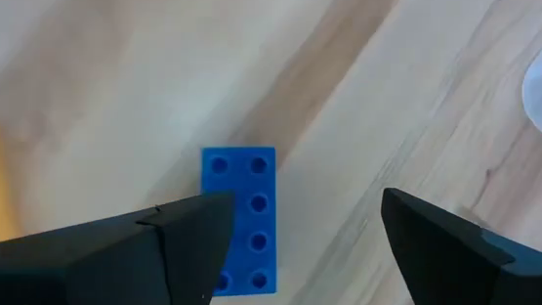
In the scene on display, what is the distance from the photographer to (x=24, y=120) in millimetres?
158

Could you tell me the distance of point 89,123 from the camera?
0.526 ft

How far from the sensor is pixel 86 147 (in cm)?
16.0

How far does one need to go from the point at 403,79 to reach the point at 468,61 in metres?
0.042

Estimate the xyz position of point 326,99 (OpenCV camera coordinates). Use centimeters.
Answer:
(3.0, -2.9, 17.1)

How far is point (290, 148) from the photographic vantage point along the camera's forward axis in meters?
0.169

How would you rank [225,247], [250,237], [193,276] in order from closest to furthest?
[193,276] → [225,247] → [250,237]

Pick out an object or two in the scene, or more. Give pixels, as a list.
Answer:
- blue block [238,218]

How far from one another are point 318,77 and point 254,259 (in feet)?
0.324

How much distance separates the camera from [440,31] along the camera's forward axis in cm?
17.7

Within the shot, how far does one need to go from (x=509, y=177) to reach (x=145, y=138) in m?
0.206

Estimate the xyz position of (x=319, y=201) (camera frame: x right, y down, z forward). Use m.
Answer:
(0.026, 0.027, 0.171)

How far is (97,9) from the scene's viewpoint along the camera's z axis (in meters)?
0.161

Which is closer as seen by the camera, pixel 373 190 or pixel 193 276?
pixel 193 276

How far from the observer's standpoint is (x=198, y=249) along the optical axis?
3.02 inches

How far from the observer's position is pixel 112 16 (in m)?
0.161

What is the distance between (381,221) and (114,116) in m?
0.152

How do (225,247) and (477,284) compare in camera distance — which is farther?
(225,247)
